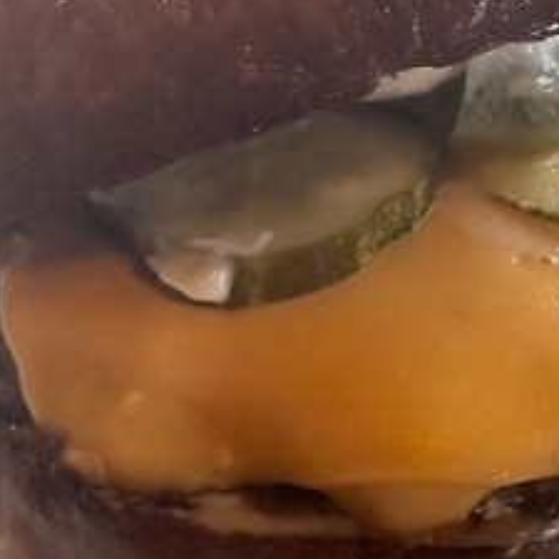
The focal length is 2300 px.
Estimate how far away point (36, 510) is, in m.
0.271
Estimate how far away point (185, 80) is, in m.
0.249
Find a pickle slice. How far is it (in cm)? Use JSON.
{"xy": [279, 207], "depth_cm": 26.8}
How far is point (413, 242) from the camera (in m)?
0.271
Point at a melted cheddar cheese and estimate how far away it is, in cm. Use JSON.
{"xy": [411, 366], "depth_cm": 26.3}
